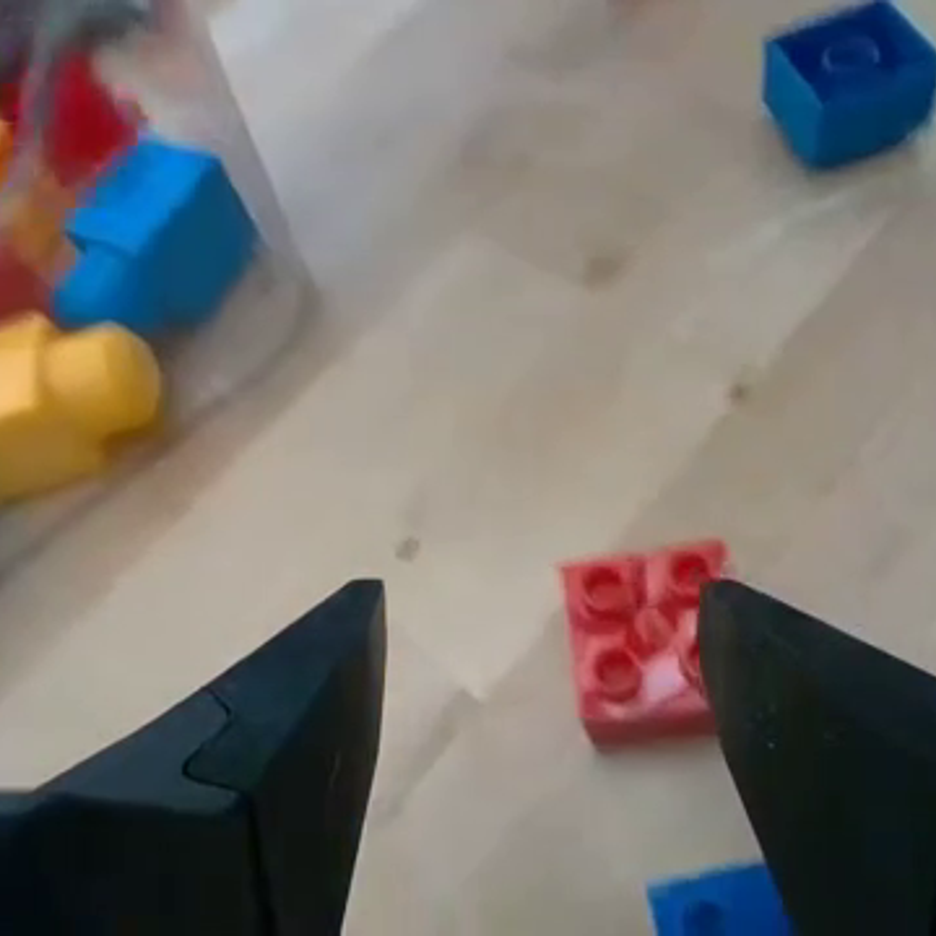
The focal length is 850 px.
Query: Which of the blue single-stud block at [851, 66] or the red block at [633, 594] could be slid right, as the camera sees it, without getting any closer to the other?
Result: the blue single-stud block
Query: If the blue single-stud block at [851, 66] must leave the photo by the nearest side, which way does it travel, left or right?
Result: right
